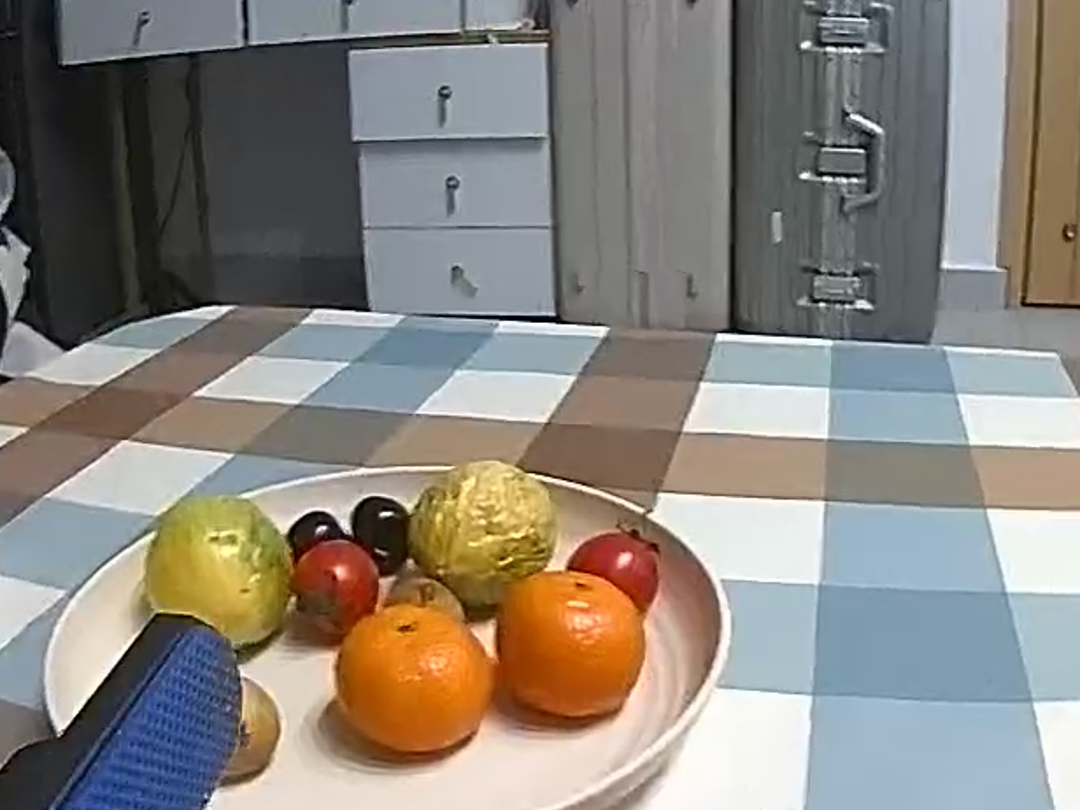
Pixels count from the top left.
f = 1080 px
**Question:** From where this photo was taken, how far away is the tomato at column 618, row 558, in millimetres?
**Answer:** 320 millimetres.

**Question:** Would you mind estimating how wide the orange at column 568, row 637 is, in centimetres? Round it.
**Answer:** 4 centimetres.

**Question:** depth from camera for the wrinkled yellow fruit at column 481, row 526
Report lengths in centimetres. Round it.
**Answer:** 32 centimetres.

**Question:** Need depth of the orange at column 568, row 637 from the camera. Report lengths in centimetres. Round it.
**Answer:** 27 centimetres.

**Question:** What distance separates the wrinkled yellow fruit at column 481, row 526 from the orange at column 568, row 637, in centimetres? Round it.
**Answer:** 6 centimetres.

